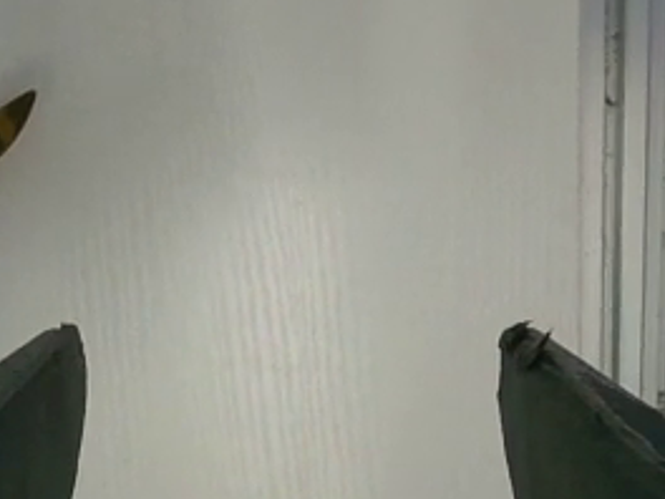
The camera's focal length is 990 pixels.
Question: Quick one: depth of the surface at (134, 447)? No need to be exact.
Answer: Around 390 mm.

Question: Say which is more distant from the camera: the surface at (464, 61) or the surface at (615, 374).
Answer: The surface at (615, 374) sits farther back.

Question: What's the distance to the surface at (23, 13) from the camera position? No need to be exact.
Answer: I'd estimate 342 mm.

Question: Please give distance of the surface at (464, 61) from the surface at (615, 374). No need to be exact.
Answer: Roughly 155 mm in a straight line.

